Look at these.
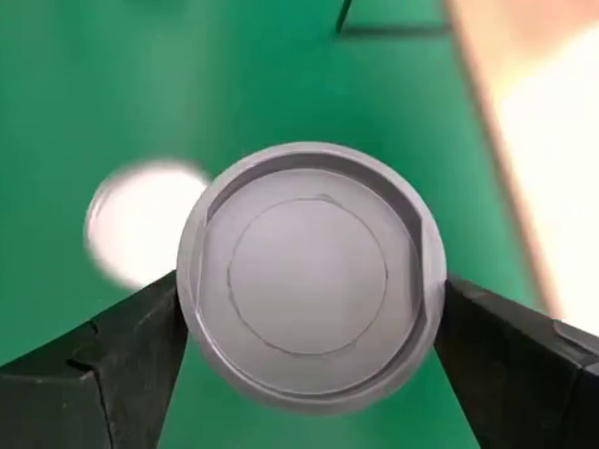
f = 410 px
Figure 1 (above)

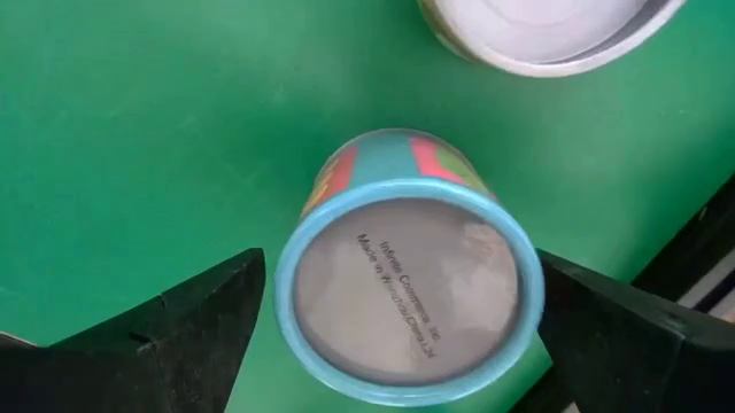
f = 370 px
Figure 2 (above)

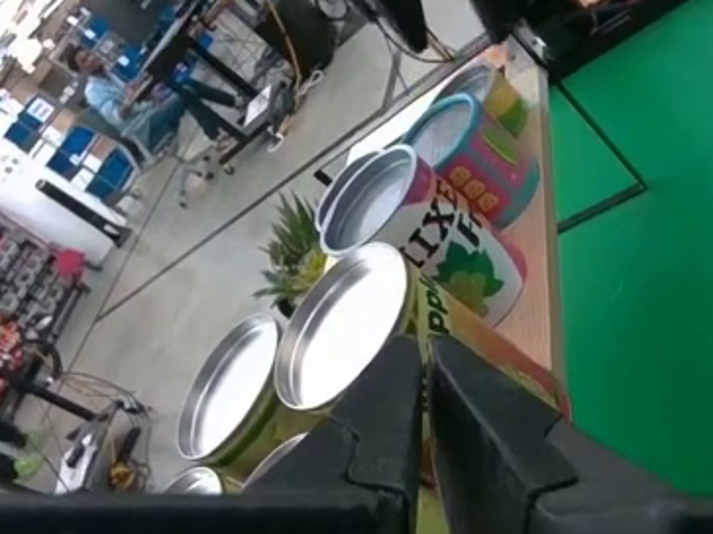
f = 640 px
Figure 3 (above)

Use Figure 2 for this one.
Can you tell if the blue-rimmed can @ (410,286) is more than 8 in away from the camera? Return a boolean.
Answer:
false
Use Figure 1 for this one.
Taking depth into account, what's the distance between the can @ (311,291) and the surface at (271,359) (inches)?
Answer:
~0.7 in
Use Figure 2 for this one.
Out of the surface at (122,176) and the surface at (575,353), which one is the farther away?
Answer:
the surface at (122,176)
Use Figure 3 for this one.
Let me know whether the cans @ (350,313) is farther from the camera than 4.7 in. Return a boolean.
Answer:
true
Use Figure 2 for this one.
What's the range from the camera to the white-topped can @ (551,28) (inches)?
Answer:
~3.7 in
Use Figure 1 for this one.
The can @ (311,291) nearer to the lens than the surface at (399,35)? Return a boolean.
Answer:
true
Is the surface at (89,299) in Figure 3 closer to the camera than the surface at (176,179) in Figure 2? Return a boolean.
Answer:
false
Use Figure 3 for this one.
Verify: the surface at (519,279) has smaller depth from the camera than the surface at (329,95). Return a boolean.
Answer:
true
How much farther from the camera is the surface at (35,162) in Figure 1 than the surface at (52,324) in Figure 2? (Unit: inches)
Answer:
4.2 in
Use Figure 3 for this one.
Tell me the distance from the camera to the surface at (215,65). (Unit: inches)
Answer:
~172.5 in
